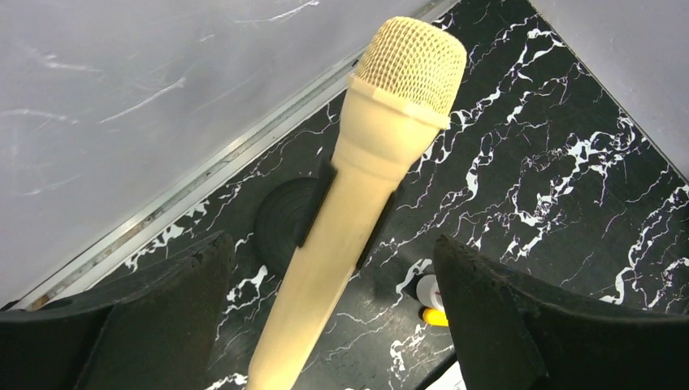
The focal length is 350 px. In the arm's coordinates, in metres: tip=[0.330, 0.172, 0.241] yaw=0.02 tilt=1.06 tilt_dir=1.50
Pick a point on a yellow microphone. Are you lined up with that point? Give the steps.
Yellow microphone: at (405, 80)
Spot straight below the gripper: (327, 242)
Offset right in the picture ≈ 0.024 m
Offset up in the picture ≈ 0.059 m
Picture right, in the arm's axes = (cos(yaw), sin(yaw)) = (cos(0.02), sin(0.02)) = (1.000, 0.020)
Picture up, in the arm's axes = (-sin(yaw), cos(yaw)) = (-0.020, 1.000)
Move = offset right × picture right + offset up × picture up = 0.024 × (1.000, 0.020) + 0.059 × (-0.020, 1.000) = (0.023, 0.059) m
New position = tip + move = (0.330, 0.172) + (0.023, 0.059) = (0.353, 0.231) m
Distance to move = √(0.023² + 0.059²) = 0.063 m
Lined up (within 0.02 m)? 0.063 ≥ 0.02, so no
